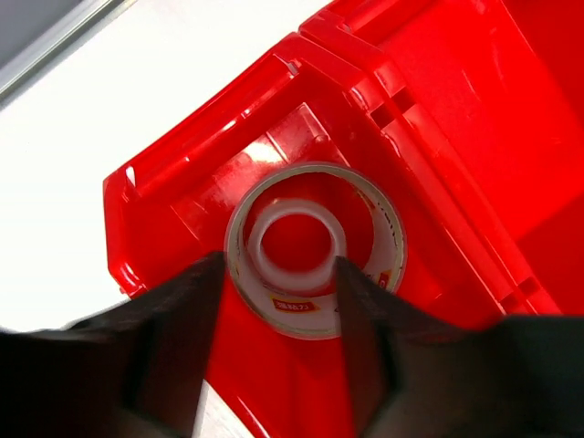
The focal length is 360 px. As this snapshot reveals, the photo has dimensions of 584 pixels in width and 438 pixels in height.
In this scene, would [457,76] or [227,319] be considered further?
[457,76]

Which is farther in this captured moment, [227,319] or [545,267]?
[545,267]

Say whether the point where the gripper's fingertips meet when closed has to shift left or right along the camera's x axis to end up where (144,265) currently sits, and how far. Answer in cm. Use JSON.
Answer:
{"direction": "left", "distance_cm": 5.2}

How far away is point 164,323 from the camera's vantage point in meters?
0.085

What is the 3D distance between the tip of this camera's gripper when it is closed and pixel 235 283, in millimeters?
30

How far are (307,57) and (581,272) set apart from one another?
6.25 inches

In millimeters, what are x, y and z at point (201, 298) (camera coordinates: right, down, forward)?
(-30, 25, 117)

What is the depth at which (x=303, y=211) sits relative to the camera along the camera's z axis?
7.89 inches

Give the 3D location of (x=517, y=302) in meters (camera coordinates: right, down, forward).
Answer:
(0.089, 0.032, 0.140)

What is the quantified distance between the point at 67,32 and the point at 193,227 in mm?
129

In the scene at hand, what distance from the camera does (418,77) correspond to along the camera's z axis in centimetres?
20.2

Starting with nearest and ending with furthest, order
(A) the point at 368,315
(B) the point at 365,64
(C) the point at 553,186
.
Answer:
(A) the point at 368,315
(B) the point at 365,64
(C) the point at 553,186

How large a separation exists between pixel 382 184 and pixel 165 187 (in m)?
0.103

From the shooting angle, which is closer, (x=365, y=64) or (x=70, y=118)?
(x=365, y=64)

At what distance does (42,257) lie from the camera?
210mm

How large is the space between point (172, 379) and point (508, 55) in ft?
0.760

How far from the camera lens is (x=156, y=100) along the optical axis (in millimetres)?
201

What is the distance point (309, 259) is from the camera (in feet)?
0.683

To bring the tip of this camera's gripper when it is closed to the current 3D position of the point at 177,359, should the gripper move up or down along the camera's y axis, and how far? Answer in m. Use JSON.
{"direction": "down", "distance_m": 0.019}

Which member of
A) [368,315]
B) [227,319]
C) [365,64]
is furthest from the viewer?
[227,319]

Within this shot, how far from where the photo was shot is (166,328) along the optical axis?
0.086 metres

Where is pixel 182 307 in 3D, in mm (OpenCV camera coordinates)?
(-30, 23, 97)

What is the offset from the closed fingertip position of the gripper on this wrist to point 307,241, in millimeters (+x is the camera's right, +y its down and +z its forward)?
(15, -6, 57)

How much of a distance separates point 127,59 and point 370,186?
5.94 inches

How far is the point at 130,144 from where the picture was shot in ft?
0.667

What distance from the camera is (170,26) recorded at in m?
0.196

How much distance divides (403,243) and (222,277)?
8.3cm
